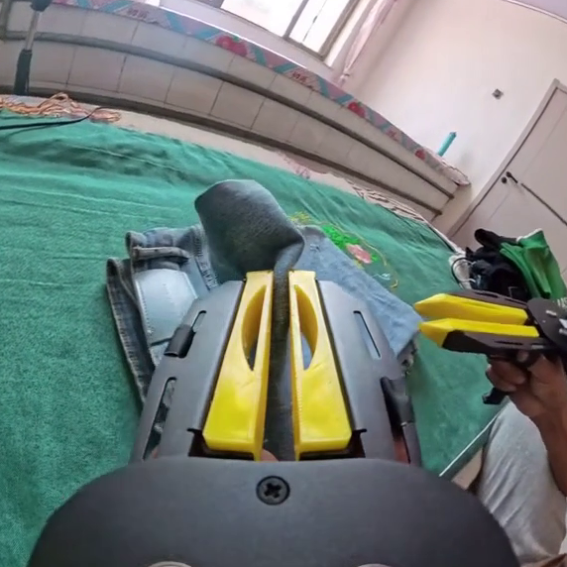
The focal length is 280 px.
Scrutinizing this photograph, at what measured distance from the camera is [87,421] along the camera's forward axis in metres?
0.176

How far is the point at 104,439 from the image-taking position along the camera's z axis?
0.571ft

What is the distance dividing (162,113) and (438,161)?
2.170 m

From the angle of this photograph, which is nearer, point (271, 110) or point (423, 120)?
point (271, 110)

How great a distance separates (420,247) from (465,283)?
0.680 feet

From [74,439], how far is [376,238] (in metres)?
0.780

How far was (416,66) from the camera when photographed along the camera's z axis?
102.57 inches

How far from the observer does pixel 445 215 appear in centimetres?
256.0

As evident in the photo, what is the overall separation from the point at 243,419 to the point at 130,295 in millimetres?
244

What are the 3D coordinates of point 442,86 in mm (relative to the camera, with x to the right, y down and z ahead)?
(1832, -2232, 2404)

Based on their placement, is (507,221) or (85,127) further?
(507,221)

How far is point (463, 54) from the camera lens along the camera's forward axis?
2142 mm

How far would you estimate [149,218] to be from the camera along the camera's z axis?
386 millimetres

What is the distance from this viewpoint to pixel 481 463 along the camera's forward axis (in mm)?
354

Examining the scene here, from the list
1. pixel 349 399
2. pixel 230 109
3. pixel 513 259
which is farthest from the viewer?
pixel 230 109

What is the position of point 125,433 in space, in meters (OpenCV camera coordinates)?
(-0.128, 0.123, 0.187)

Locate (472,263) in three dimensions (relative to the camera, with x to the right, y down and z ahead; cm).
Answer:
(67.6, -6.9, 86.5)

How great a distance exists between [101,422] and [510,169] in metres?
3.199

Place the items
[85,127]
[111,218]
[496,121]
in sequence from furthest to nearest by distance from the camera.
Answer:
[496,121] > [85,127] > [111,218]

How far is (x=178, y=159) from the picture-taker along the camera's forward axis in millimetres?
554

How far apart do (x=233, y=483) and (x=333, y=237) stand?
61.7 cm

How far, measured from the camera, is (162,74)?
978 mm

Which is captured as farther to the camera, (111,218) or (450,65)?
(450,65)
